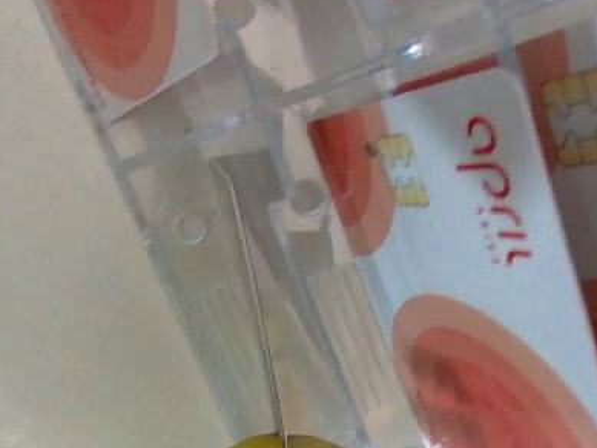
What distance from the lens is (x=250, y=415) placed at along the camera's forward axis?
14.6 cm

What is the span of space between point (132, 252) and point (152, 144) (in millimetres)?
25

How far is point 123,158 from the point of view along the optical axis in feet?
0.435

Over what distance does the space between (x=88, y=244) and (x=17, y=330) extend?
0.085ft

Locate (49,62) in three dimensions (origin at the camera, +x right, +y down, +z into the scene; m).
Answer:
(-0.053, -0.034, 0.127)

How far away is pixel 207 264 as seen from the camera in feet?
0.455

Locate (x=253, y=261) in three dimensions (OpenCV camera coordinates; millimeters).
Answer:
(-10, 9, 137)

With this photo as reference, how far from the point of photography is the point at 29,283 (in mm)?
133

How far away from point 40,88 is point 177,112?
29 millimetres

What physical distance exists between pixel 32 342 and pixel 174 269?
37 millimetres

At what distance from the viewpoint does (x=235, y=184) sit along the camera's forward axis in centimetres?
13.3

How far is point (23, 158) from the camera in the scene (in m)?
0.129

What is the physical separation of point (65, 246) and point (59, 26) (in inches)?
1.84

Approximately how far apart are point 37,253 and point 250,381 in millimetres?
58

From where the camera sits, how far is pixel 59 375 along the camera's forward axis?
13.7cm

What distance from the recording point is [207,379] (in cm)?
14.3

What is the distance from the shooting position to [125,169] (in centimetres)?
13.3

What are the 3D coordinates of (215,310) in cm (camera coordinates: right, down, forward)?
(-2.0, 2.0, 14.1)
